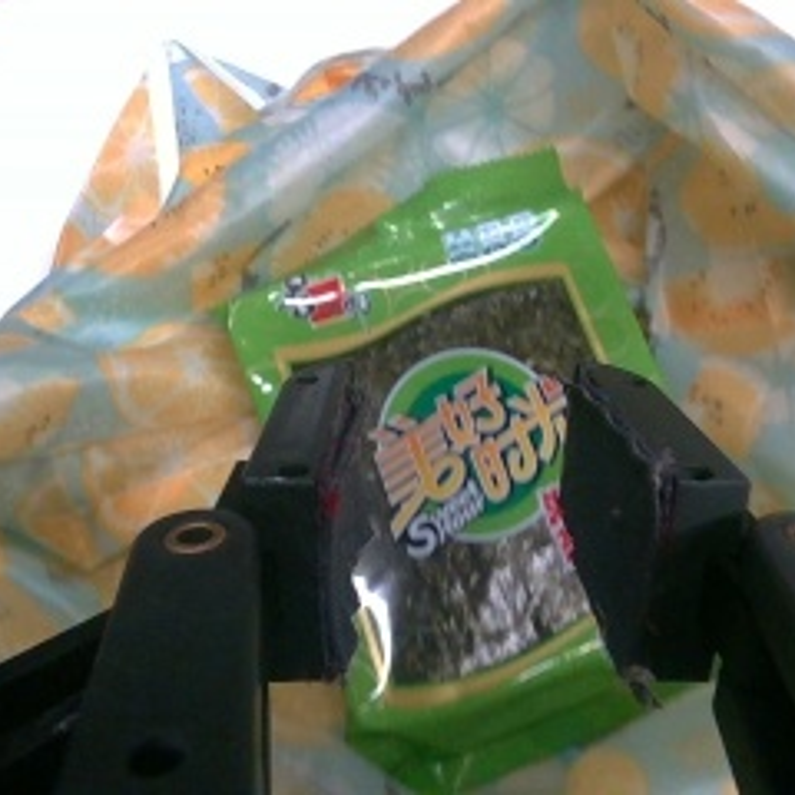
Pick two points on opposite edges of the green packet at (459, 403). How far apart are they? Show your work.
Physical span: about 15.5 cm
Endpoints: (402, 207), (560, 751)
Apparent span = sqrt((560 - 402)^2 + (751 - 207)^2) = 566 px
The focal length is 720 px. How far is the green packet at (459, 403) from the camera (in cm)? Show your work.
Depth = focal length * physical span / apparent span = 720 * 15.5 / 566 = 19.7 cm
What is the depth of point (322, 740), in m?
0.173
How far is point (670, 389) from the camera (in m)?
0.196
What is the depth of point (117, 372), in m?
0.183
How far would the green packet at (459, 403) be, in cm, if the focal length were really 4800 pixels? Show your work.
Depth = focal length * physical span / apparent span = 4800 * 15.5 / 566 = 131.4 cm
